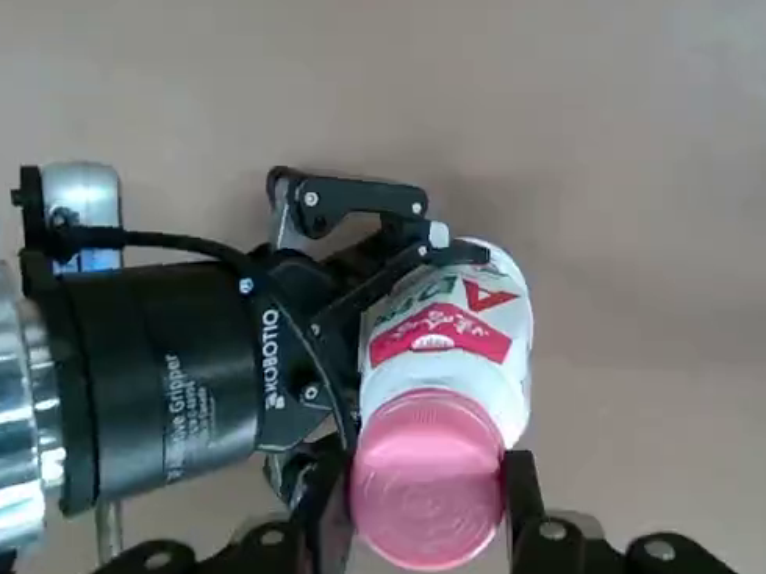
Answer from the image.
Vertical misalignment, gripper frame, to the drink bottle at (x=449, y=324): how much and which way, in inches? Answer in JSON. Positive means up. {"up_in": 1.2}
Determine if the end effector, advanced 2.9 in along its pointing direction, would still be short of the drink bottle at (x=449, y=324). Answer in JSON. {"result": false}
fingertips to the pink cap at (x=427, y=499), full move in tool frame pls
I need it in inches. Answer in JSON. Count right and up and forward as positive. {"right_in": 0.0, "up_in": -0.1, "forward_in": -0.4}
